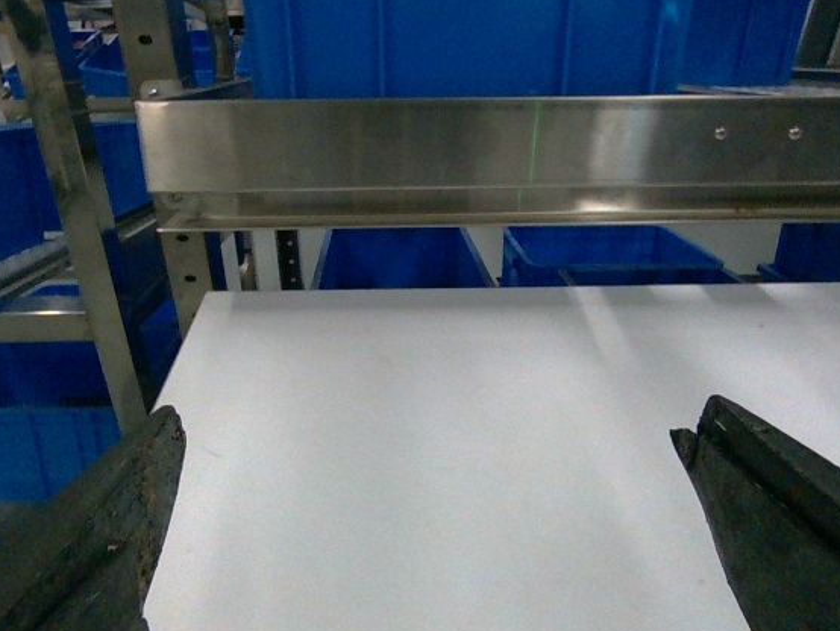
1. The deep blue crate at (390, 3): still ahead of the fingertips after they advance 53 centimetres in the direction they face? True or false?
false
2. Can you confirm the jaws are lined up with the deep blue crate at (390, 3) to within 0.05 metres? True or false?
true
